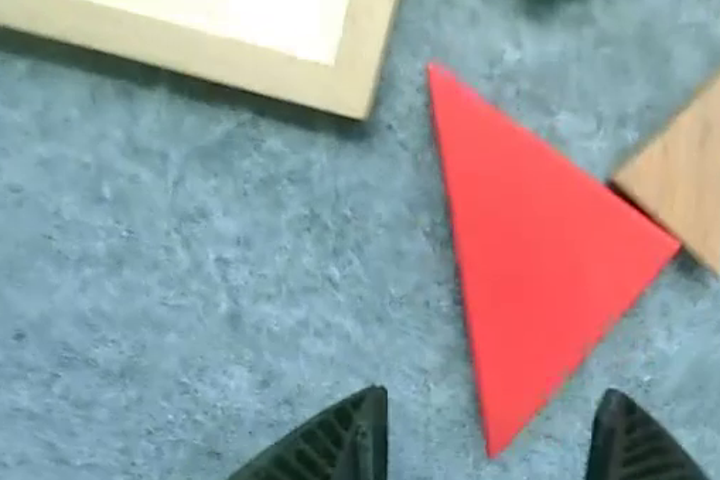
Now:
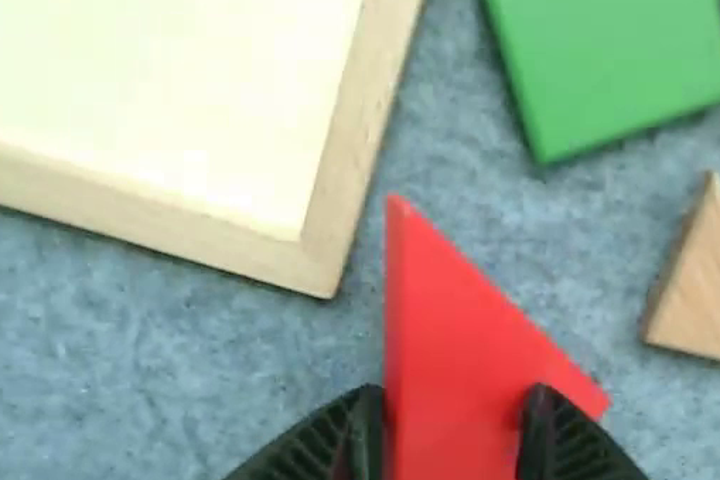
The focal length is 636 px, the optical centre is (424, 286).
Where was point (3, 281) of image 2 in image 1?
[57, 130]
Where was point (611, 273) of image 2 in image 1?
[604, 105]
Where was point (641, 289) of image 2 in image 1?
[632, 118]
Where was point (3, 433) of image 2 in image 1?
[50, 282]
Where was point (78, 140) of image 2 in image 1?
out of view
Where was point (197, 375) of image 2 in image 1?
[230, 219]
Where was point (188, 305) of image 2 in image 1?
[222, 149]
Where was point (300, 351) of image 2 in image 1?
[326, 189]
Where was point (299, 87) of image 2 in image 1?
out of view
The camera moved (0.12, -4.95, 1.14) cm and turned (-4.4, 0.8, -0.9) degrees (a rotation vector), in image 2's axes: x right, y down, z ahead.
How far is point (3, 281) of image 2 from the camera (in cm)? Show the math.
Match in image 1: (57, 130)
Lens distortion: small
Corrected for the turn = (57, 130) rotated by (4.4, -0.8, 0.9) degrees = (40, 70)
Disparity in y = 70 - 281 = -211 px
Pixels from centre = 70 - 286 = -216 px
Depth = (focal length × move down - pixels from centre × move ahead) / disparity = (636 × (-4.95) - (-216) × 1.14) / (-211) = (-3148.2 - (-246.24)) / (-211) = -2901.96 / (-211) = 13.8 cm
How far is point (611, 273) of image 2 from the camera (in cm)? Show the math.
Match in image 1: (604, 105)
Lens distortion: small
Corrected for the turn = (604, 105) rotated by (4.4, -0.8, 0.9) degrees = (602, 55)
Disparity in y = 55 - 273 = -218 px
Pixels from centre = 55 - 286 = -231 px
Depth = (focal length × move down - pixels from centre × move ahead) / disparity = (636 × (-4.95) - (-231) × 1.14) / (-218) = (-3148.2 - (-263.34)) / (-218) = -2884.86 / (-218) = 13.2 cm
